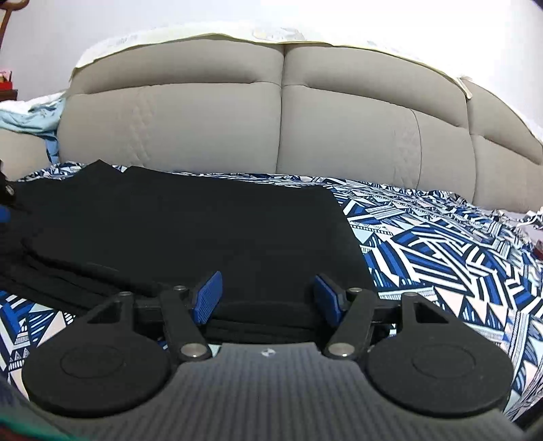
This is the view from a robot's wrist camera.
<question>Distance from the spot at [293, 154] to the spot at [442, 147]? Answer in meters. Reply in plain English.</question>
<answer>approx 0.436 metres</answer>
<question>How far away does the spot at [241, 18] sit from the point where this was shot? Answer in meters. Reply in plain English.</question>
<answer>The camera is 0.595 metres from the spot at [241, 18].</answer>
<question>Given the spot at [230, 218] and the spot at [442, 147], return the one closer to the camera. Reply in plain English.</question>
<answer>It's the spot at [230, 218].</answer>
<question>From this vantage point, how far off is the spot at [456, 117]? Answer in meters. Reply in plain English.</question>
<answer>Estimated at 0.592 metres.</answer>
<question>From where the camera sits, does the spot at [419, 143] lie nearer than the spot at [254, 321]?</question>
<answer>No</answer>
